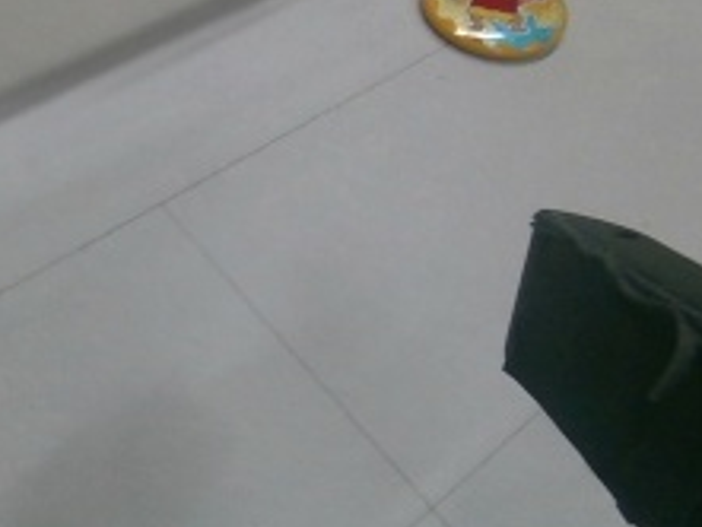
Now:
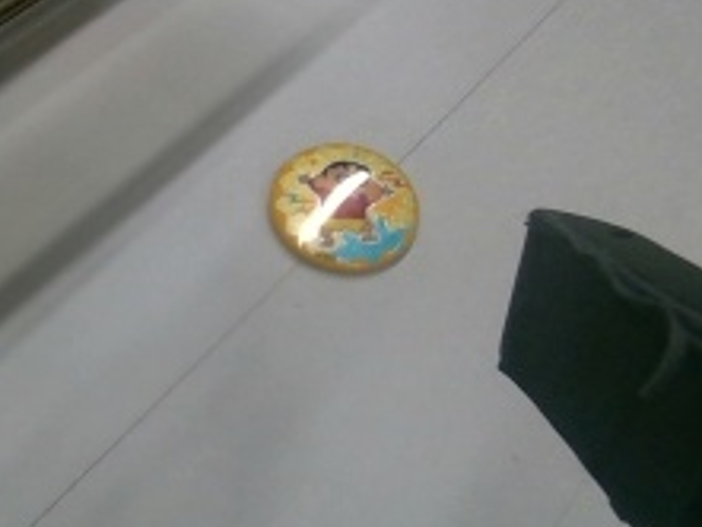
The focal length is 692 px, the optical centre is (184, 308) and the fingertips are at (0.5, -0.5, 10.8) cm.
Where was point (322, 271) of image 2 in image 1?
[467, 53]
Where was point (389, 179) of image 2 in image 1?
out of view
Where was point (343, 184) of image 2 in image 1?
out of view
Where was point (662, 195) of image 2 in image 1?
out of view
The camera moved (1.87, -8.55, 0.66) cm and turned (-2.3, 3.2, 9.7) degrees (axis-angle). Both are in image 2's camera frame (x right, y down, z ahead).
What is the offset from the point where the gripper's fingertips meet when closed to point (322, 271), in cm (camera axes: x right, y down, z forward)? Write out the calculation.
Same point in image 1: (467, 53)
Lens distortion: small
Corrected for the turn = (467, 53) rotated by (2.3, -3.2, -9.7) degrees = (379, -15)
Shift in y = -15 - 271 = -286 px
Pixels from centre = -15 - 308 = -323 px
Depth = (focal length * move down - pixels from centre * move ahead) / shift = (692 * (-8.55) - (-323) * 0.66) / (-286) = (-5916.6 - (-213.18)) / (-286) = -5703.42 / (-286) = 19.9 cm
Right of the camera = (x - centre x) * depth / focal length = (322 - 184) * 19.9 / 692 = 4.0 cm
Down from the camera = (y - centre y) * depth / focal length = (271 - 308) * 19.9 / 692 = -1.1 cm
From the fingertips = (right, down, depth) - fingertips = (4.0, -1.1, 19.9) - (0.5, -0.5, 10.8) = (3.5, -0.6, 9.1) cm
Between the fingers? no
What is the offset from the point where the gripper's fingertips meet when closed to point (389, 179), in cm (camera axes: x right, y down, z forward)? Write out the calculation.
Same point in image 1: out of view, so can't triangulate
Estimated depth: about 20.7 cm
Right of the camera = (x - centre x) * depth / focal length = (389 - 184) * 20.7 / 692 = 6.1 cm
Down from the camera = (y - centre y) * depth / focal length = (179 - 308) * 20.7 / 692 = -3.9 cm
From the fingertips = (right, down, depth) - fingertips = (6.1, -3.9, 20.7) - (0.5, -0.5, 10.8) = (5.6, -3.4, 9.9) cm
Between the fingers? no
